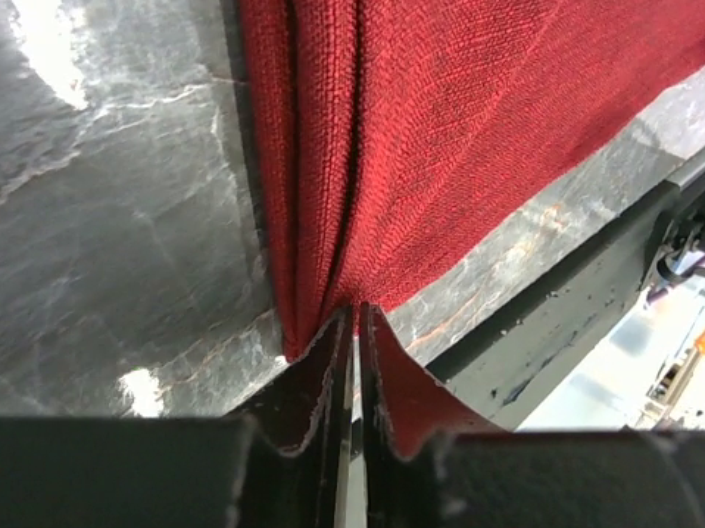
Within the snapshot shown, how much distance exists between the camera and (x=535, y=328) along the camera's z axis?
30.0 cm

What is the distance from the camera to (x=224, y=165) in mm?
106

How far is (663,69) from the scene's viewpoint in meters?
0.241

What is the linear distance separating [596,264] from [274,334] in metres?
0.244

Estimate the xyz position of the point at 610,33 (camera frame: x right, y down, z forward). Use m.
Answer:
(0.087, -0.078, 0.191)

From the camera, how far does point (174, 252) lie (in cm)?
10.8

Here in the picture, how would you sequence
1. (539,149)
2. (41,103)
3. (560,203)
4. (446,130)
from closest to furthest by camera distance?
(41,103) < (446,130) < (539,149) < (560,203)

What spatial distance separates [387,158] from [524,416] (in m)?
0.279

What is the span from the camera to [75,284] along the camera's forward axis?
9.6 centimetres

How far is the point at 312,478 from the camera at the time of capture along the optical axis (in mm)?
70

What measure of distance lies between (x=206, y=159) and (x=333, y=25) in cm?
3.2

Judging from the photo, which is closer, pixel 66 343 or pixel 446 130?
pixel 66 343

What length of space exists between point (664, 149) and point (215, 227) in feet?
0.974

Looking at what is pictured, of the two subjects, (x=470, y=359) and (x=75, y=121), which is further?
(x=470, y=359)

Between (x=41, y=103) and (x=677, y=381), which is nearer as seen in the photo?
(x=41, y=103)

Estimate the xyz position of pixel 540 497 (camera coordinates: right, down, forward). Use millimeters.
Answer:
(10, 13, 31)

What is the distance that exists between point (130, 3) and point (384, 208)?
0.076 m

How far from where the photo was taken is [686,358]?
1.288m

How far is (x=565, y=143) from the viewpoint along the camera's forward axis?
207mm

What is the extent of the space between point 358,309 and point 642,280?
1.119 feet

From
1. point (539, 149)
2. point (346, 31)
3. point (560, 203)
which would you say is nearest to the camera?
point (346, 31)

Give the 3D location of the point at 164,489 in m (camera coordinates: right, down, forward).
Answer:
(-0.010, 0.012, 0.032)

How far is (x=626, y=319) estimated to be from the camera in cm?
46.8
